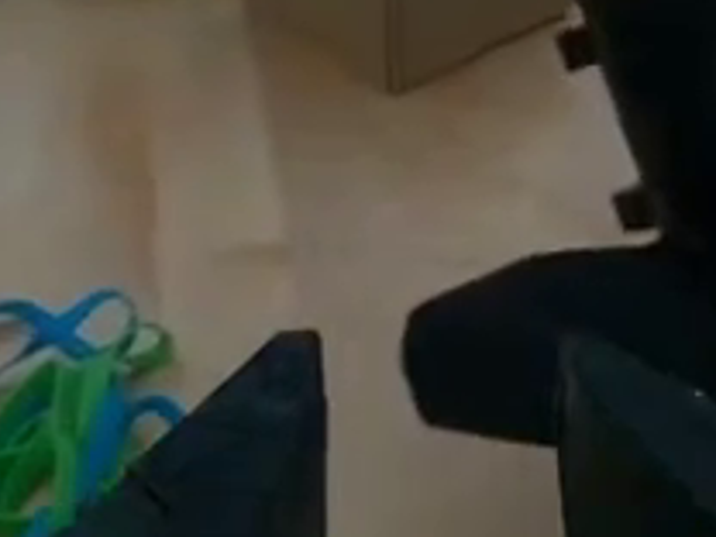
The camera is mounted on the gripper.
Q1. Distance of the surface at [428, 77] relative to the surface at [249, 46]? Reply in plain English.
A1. Straight-line distance, the surface at [249, 46] to the surface at [428, 77]: 8.1 centimetres.

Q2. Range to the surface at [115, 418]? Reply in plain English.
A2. The distance between the lens and the surface at [115, 418] is 29.8 centimetres.

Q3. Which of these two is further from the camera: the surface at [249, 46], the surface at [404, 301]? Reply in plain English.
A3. From the camera's viewpoint, the farther of the surface at [249, 46] and the surface at [404, 301] is the surface at [249, 46].

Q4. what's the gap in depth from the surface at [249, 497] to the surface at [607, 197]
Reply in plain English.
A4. The depth offset of the surface at [607, 197] relative to the surface at [249, 497] is 31.2 centimetres.

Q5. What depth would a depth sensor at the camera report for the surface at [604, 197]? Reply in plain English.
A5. The surface at [604, 197] is at a depth of 38.4 centimetres.

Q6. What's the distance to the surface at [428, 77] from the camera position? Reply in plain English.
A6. In camera coordinates, the surface at [428, 77] has a depth of 44.0 centimetres.

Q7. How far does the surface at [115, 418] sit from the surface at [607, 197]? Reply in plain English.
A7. The 3D distance between the surface at [607, 197] and the surface at [115, 418] comes to 18.3 centimetres.

